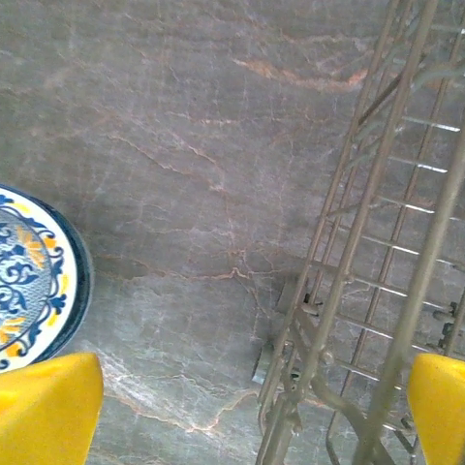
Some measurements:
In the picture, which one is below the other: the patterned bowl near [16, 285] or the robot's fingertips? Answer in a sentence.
In the picture, the robot's fingertips are below the patterned bowl near [16, 285].
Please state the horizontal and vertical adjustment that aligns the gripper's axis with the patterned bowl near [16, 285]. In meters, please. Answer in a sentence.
Move the gripper 0.165m to the left and 0.076m down.
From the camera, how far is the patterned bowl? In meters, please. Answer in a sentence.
It's 0.259m away.
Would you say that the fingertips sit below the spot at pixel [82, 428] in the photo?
No.
